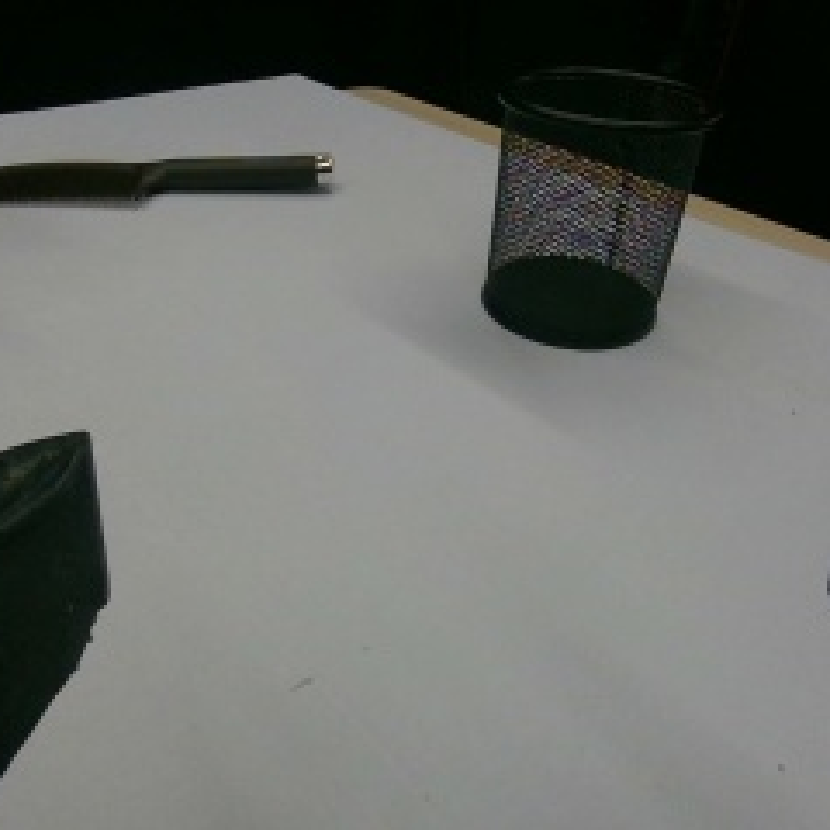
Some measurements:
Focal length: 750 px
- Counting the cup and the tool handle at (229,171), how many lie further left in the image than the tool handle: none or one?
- None
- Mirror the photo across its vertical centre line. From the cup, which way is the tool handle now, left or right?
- Right
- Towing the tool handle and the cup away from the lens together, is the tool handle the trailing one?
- No
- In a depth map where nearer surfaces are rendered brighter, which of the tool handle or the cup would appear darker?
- The tool handle
